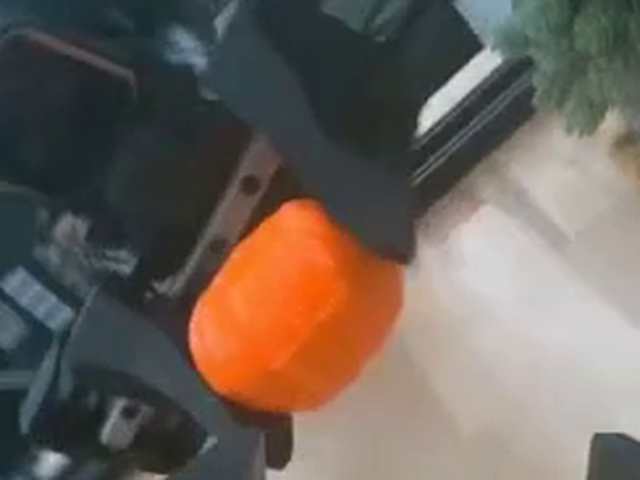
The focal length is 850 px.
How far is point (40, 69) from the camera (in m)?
0.224
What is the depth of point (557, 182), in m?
0.515
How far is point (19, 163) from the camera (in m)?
0.232
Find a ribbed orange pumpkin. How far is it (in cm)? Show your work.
Pixel: (297, 310)
Opposite edges: (232, 399), (352, 240)
Size in the image = sqrt((352 - 232)^2 + (399 - 240)^2) = 199 px
True size ≈ 4.6 cm
Depth = focal length * true size / size in the image = 850 * 4.6 / 199 = 19.6 cm
